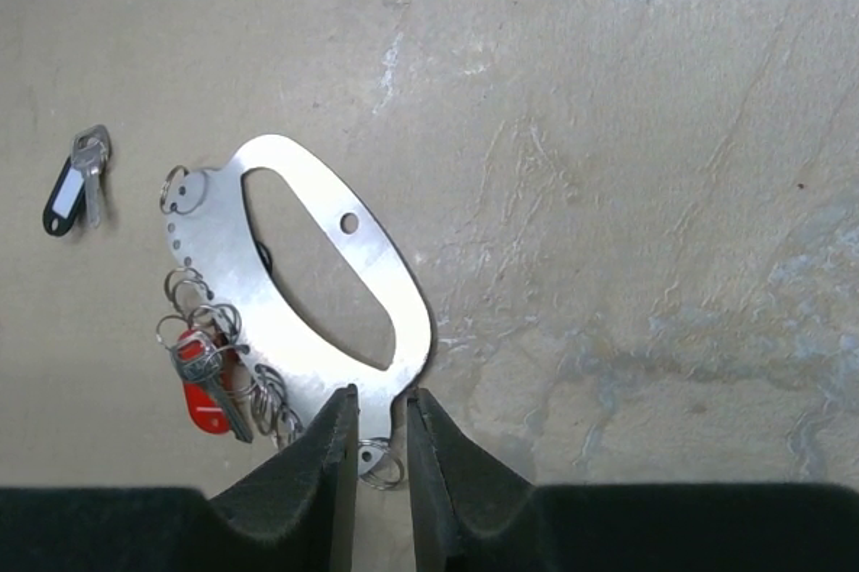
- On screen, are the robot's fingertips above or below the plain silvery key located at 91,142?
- below
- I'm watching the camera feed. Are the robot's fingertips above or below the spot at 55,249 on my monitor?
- below
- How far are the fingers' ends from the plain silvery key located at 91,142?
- 24.3 cm
